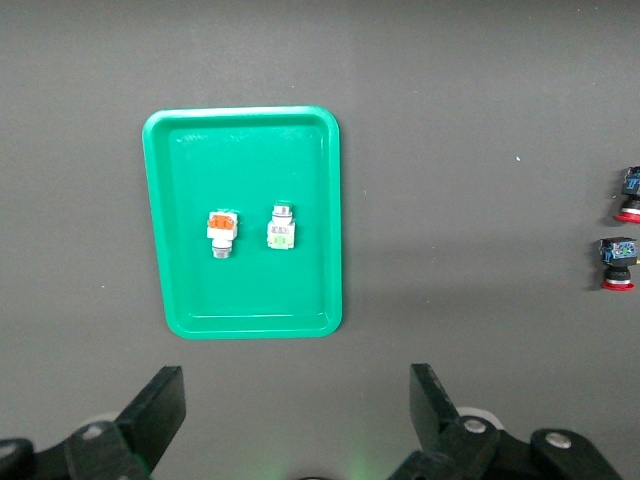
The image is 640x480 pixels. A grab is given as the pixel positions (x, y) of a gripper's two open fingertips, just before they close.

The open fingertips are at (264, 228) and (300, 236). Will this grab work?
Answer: Yes

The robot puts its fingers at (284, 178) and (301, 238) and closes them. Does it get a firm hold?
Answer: No

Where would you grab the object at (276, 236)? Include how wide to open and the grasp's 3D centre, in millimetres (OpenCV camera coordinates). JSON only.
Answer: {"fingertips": [[263, 223], [302, 225]], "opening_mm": 56, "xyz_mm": [-58, -29, 564]}

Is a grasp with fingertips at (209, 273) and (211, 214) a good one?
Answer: No

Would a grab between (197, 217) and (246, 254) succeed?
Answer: Yes

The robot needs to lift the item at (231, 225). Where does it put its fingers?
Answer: [[205, 231], [245, 235]]

